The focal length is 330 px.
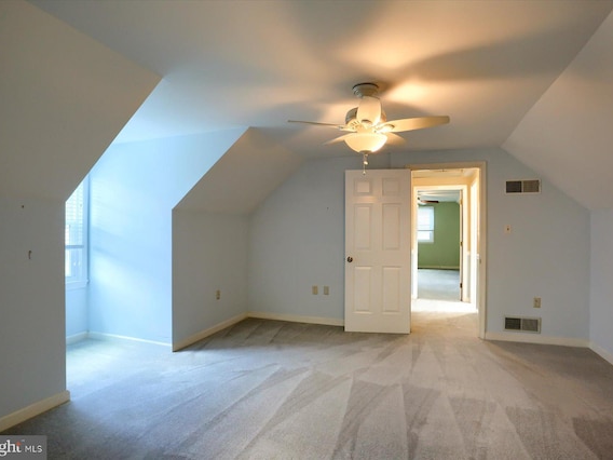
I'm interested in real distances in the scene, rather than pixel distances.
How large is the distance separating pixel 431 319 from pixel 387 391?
7.69 feet

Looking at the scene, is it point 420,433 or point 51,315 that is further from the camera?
point 51,315

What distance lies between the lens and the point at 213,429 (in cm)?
213

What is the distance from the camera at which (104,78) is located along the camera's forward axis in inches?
78.6

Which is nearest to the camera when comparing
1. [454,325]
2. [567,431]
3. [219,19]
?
[219,19]

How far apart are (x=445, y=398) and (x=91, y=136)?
3146 millimetres

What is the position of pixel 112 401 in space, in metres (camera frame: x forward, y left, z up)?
(2.50, 1.44, -1.28)

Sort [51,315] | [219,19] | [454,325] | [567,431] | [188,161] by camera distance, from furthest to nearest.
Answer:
[454,325] > [188,161] > [51,315] > [567,431] > [219,19]

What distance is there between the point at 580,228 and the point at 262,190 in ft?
12.3

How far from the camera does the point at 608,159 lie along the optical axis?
245cm

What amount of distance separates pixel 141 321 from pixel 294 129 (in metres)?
2.63

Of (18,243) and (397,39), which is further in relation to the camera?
(18,243)

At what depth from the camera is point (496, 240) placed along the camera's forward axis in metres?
3.77

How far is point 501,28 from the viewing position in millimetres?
1581

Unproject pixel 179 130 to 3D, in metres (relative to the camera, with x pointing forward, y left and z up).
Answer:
(3.31, 1.25, 0.99)

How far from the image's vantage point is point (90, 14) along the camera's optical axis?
1558 mm

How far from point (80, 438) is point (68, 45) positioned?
7.39 feet

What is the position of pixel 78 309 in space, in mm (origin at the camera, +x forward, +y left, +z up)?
(3857, 2607, -908)

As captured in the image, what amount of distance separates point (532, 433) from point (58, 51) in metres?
3.48

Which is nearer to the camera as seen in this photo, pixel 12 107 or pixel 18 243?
pixel 12 107

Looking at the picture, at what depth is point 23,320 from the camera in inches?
89.5

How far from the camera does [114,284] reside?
380 cm

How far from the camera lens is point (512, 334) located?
3.73 m
